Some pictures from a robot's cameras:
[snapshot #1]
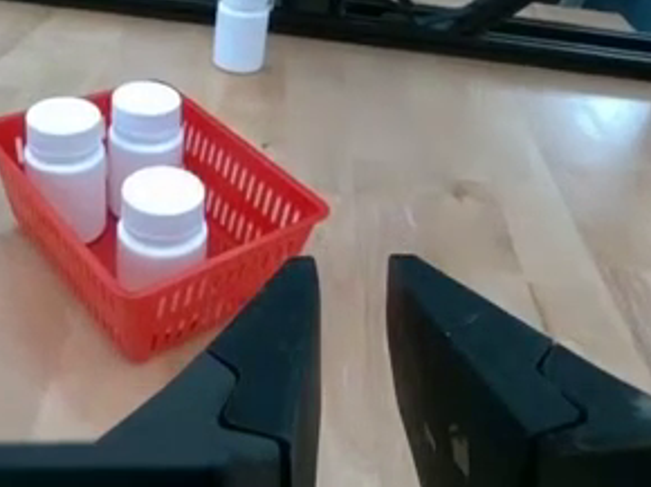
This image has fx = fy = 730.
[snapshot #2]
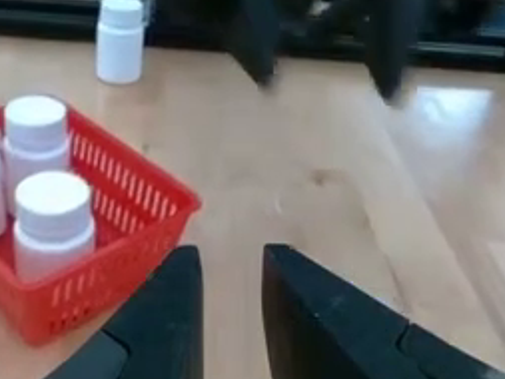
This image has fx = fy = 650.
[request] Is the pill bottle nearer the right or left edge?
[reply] Left
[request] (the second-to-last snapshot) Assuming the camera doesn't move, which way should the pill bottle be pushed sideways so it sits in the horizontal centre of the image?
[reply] Right
